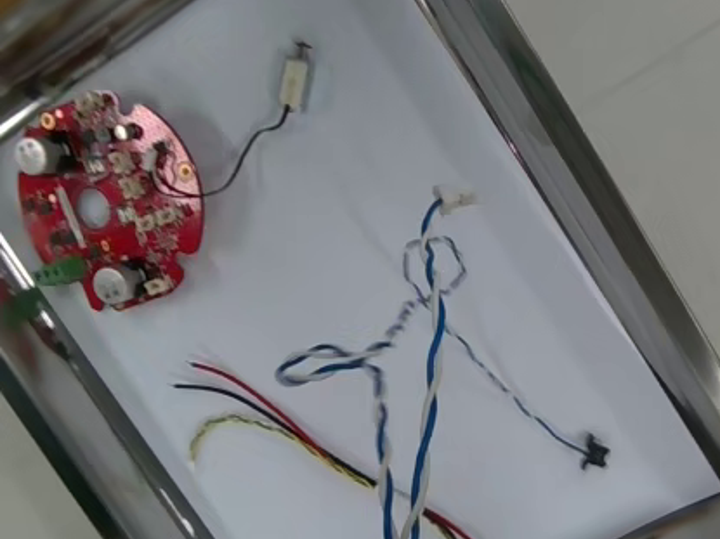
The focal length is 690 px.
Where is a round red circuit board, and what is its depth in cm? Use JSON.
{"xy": [134, 222], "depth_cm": 29.0}
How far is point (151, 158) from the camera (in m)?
0.281
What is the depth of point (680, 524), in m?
0.294
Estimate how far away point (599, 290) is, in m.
0.291
